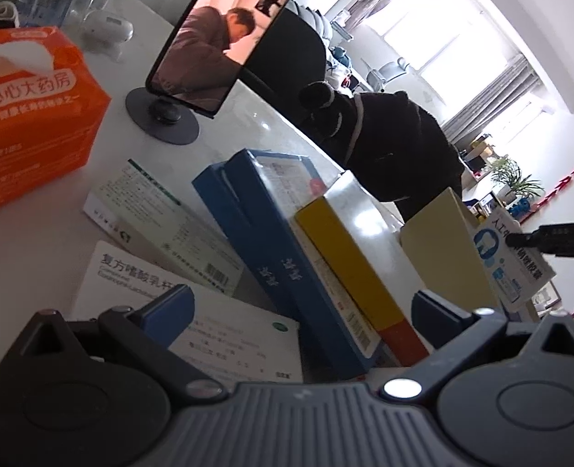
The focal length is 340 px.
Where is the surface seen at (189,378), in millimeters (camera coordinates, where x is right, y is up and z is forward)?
(-21, -32, 67)

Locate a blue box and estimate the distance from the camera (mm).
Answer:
[273,229], 225 mm

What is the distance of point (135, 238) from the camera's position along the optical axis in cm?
19.4

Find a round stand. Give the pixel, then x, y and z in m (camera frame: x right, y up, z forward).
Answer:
[156,121], at (-0.127, 0.106, 0.299)

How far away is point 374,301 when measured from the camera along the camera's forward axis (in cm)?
23.5

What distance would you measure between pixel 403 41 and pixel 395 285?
4666 millimetres

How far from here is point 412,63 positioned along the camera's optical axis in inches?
156.17

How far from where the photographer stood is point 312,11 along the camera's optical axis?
6.681ft

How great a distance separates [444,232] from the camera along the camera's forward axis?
43.1 cm

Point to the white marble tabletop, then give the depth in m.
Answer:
(264,128), 0.456 m

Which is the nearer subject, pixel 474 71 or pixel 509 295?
pixel 509 295

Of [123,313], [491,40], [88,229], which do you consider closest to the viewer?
[123,313]

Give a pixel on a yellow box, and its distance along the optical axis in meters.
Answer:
[346,261], 0.231 meters

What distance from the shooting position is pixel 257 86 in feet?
3.640

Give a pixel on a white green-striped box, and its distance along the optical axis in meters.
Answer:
(154,220), 0.205 meters

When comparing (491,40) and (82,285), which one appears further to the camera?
(491,40)

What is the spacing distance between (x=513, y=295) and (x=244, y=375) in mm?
375

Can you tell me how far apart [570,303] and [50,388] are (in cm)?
296.4

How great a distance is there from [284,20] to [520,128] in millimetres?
4237

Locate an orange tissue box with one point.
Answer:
(17, 119)

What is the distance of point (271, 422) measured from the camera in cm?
5.3

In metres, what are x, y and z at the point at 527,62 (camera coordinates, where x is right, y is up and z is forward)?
(3.315, 2.312, 3.383)

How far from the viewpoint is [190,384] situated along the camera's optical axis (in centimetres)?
6.5
